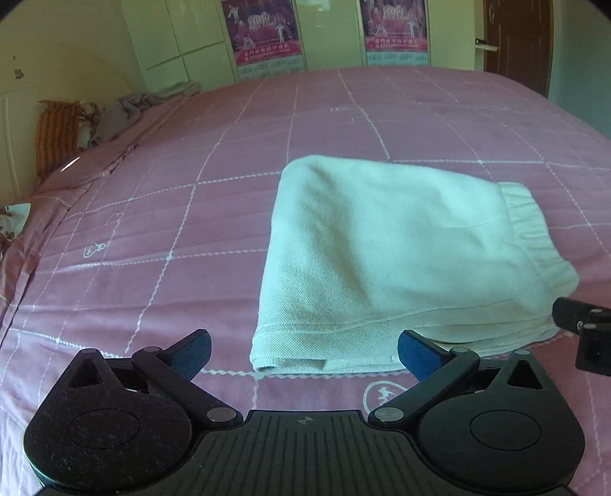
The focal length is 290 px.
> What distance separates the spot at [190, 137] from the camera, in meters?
0.619
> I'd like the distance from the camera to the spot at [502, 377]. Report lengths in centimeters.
6.8
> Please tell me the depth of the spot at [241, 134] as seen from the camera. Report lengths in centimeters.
55.8
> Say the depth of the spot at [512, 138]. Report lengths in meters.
0.420
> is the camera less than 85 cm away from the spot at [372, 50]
no
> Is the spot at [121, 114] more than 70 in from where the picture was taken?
no
